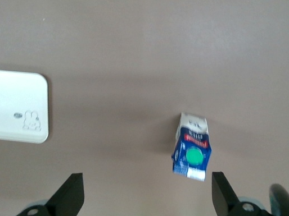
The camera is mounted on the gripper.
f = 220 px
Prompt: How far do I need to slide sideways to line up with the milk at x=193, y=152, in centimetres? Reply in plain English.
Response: Taken left-right from the claw, the milk at x=193, y=152 is located 7.8cm right.

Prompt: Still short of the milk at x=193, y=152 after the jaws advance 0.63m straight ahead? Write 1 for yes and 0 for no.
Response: 0

